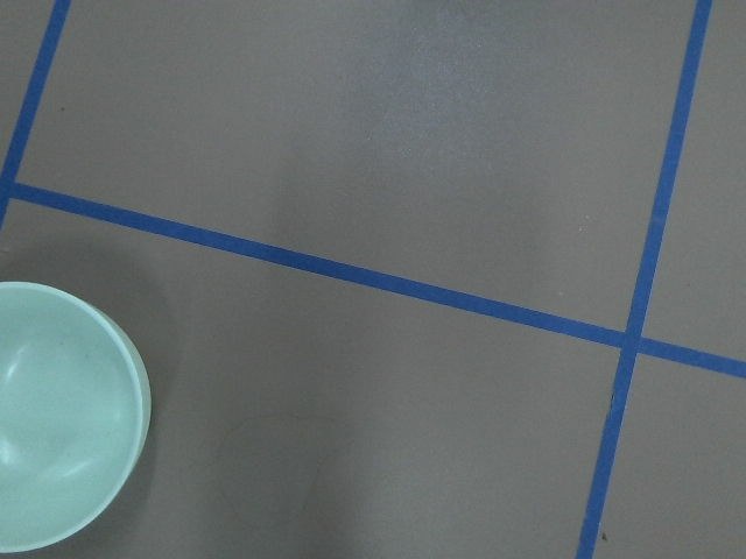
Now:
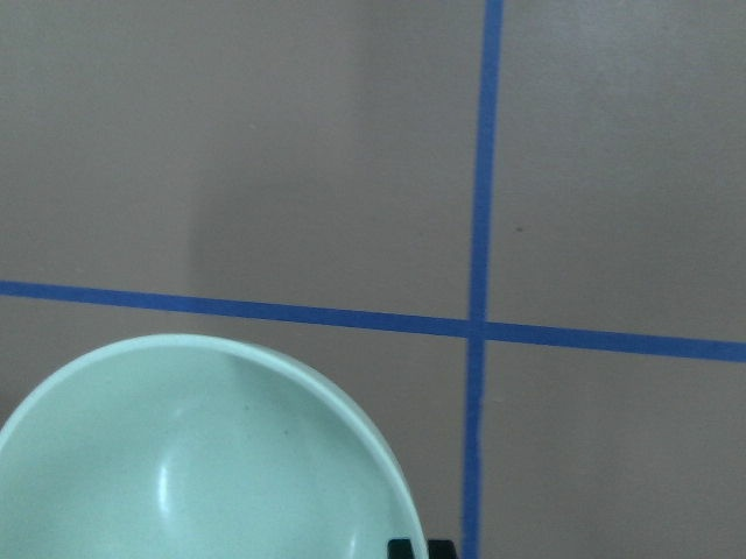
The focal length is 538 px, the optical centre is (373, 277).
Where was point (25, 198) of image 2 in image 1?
out of view
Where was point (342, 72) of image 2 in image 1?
out of view
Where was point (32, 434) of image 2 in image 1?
out of view
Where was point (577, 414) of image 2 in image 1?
[61, 267]
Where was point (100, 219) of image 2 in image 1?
out of view
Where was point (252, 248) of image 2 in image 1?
out of view
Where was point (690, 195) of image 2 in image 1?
[188, 103]
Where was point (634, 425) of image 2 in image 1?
[104, 282]
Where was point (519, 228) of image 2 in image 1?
[50, 103]
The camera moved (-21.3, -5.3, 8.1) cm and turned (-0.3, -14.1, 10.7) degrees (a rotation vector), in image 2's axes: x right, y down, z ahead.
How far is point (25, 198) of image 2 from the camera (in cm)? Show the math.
In image 1: out of view, so can't triangulate
Depth by eye ≈ 37.8 cm
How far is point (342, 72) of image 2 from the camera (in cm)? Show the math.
In image 1: out of view, so can't triangulate
Depth by eye ≈ 32.3 cm
